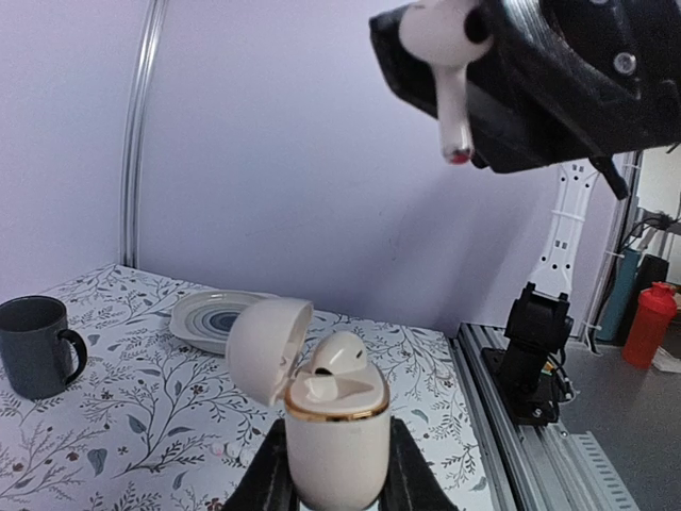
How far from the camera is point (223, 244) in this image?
710mm

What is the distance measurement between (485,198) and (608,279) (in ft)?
1.065

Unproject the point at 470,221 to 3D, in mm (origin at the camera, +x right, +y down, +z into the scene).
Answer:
(246, -53, 637)

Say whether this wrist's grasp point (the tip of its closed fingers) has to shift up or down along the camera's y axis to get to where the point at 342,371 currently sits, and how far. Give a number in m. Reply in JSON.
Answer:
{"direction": "up", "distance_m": 0.024}

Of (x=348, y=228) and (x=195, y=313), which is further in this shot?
(x=348, y=228)

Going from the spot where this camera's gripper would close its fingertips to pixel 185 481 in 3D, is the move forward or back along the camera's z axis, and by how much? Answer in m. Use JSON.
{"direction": "forward", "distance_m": 0.151}

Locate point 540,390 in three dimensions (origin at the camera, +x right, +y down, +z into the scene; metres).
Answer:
(0.286, 0.197, 0.433)

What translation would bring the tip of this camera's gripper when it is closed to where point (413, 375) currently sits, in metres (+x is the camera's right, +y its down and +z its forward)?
(0.106, 0.122, 0.387)

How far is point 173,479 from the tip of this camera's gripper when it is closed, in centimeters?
24.8

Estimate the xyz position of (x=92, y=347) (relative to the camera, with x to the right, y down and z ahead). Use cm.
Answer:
(-32.4, 12.8, 39.3)

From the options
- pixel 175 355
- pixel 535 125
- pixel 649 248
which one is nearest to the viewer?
pixel 535 125

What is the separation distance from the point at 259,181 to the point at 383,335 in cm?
36.3

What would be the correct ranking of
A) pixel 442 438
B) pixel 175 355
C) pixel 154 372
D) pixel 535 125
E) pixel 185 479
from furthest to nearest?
1. pixel 175 355
2. pixel 154 372
3. pixel 442 438
4. pixel 185 479
5. pixel 535 125

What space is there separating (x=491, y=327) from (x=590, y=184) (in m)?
0.372

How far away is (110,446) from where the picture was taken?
0.836 ft

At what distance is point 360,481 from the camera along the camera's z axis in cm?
6.0

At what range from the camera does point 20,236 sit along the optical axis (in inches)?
17.10

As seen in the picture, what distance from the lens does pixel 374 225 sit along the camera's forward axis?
26.06 inches

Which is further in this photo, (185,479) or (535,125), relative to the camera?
(185,479)

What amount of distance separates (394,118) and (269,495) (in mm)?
633

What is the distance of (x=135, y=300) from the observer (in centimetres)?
55.3

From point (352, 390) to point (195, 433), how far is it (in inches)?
12.21

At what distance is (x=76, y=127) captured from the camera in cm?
51.3

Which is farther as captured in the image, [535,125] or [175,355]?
[175,355]

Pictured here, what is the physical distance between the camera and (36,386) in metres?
0.269

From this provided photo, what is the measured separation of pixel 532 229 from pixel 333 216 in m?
0.381

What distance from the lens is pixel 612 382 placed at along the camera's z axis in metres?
0.476
